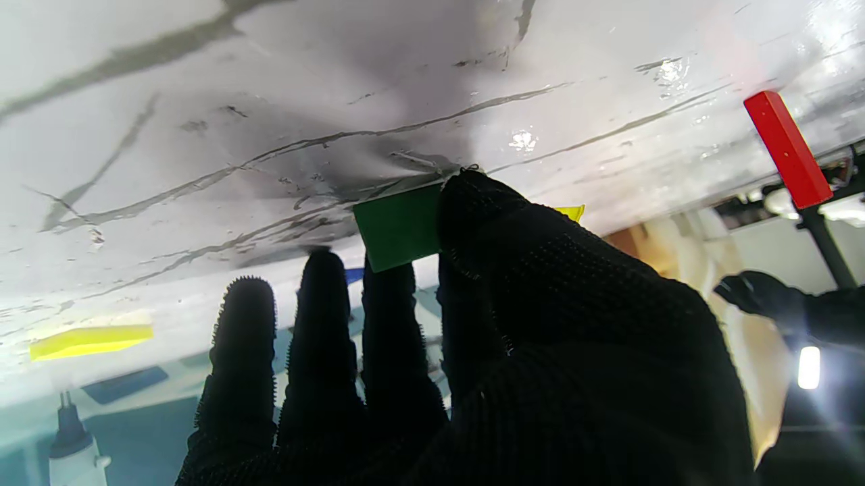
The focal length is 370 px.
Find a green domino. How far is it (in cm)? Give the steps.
Location: (399, 226)
Edge pixels: (397, 193), (418, 259)
Apparent size = sqrt((418 - 397)**2 + (259 - 193)**2) = 69 px
Real size ~ 1.7 cm
Depth = focal length * real size / apparent size = 370 * 1.7 / 69 = 9.1 cm
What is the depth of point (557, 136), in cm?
10.8
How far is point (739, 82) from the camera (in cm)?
11.4
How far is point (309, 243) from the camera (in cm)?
11.2
